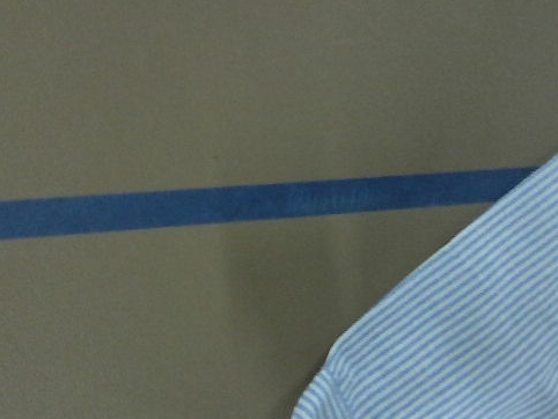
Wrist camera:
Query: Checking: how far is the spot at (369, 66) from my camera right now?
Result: around 15.3 centimetres
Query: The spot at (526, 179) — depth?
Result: around 16.4 centimetres
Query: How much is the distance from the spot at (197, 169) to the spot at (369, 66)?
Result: around 5.7 centimetres
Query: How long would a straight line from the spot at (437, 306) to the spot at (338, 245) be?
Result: around 3.5 centimetres
